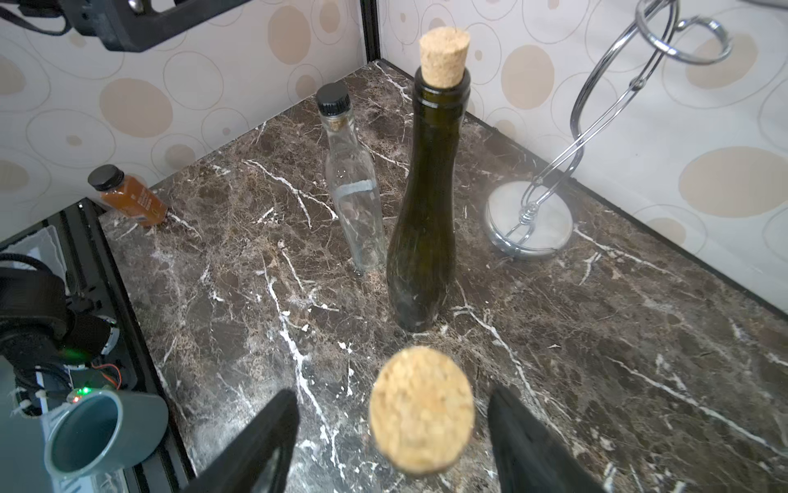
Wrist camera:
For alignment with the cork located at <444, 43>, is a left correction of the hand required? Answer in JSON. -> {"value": false}
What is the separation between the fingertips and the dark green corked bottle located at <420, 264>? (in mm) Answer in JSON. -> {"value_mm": 148}
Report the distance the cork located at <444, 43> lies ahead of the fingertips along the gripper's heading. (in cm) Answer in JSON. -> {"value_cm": 7.9}
